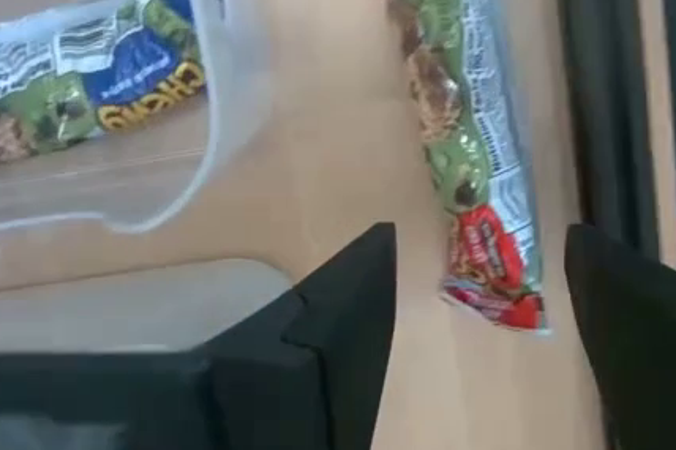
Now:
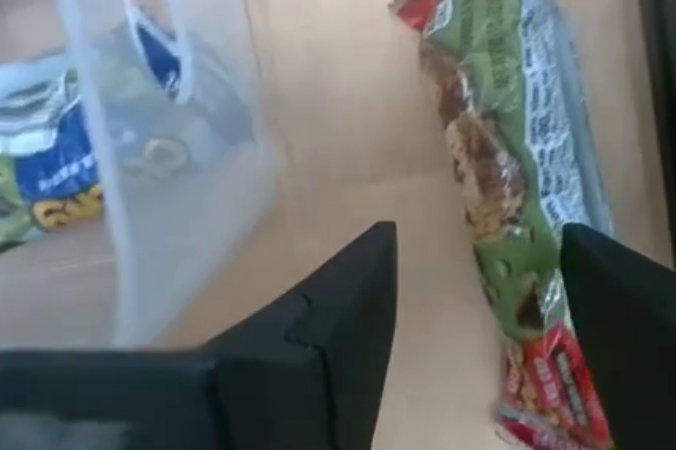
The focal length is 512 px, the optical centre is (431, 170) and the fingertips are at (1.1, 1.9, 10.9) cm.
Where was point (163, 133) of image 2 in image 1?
[190, 58]
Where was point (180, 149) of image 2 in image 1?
[205, 72]
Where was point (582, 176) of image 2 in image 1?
[507, 102]
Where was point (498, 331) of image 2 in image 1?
[441, 209]
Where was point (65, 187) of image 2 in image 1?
[122, 96]
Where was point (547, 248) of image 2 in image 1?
[478, 149]
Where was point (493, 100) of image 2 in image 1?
[440, 39]
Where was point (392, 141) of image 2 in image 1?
[365, 69]
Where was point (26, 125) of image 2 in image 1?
[88, 50]
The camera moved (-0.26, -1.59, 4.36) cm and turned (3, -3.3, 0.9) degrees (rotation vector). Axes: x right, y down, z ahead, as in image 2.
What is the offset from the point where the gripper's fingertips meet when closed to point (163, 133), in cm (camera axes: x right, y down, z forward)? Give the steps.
Match in image 1: (190, 58)
Lens distortion: small
Without the rotation = (190, 58) rotated by (-3, 3.3, -0.9) degrees = (226, 92)
Parallax in x = 226 − 163 = 63 px
Pixels from centre = 226 − 431 = -205 px
Depth = (focal length × move right − pixels from centre × move ahead) / parallax = (512 × (-0.26) − (-205) × 4.36) / 63 = (-133.12 − (-893.8)) / 63 = 760.68 / 63 = 12.1 cm
Right of the camera = (x − centre x) × depth / focal length = (163 − 431) × 12.1 / 512 = -6.3 cm
Down from the camera = (y − centre y) × depth / focal length = (133 − 170) × 12.1 / 512 = -0.9 cm
From the fingertips = (right, down, depth) − fingertips = (-6.3, -0.9, 12.1) − (1.1, 1.9, 10.9) = (-7.4, -2.8, 1.2) cm
Between the fingers? no
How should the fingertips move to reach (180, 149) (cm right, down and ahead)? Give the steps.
Match in image 1: (205, 72)
Lens distortion: small
Without the rotation = (205, 72) rotated by (-3, 3.3, -0.9) degrees = (240, 105)
Parallax in x = 240 − 180 = 60 px
Pixels from centre = 240 − 431 = -191 px
Depth = (focal length × move right − pixels from centre × move ahead) / parallax = (512 × (-0.26) − (-191) × 4.36) / 60 = (-133.12 − (-832.76)) / 60 = 699.64 / 60 = 11.7 cm
Right of the camera = (x − centre x) × depth / focal length = (180 − 431) × 11.7 / 512 = -5.7 cm
Down from the camera = (y − centre y) × depth / focal length = (149 − 170) × 11.7 / 512 = -0.5 cm
From the fingertips = (right, down, depth) − fingertips = (-5.7, -0.5, 11.7) − (1.1, 1.9, 10.9) = (-6.8, -2.4, 0.8) cm
Between the fingers? no
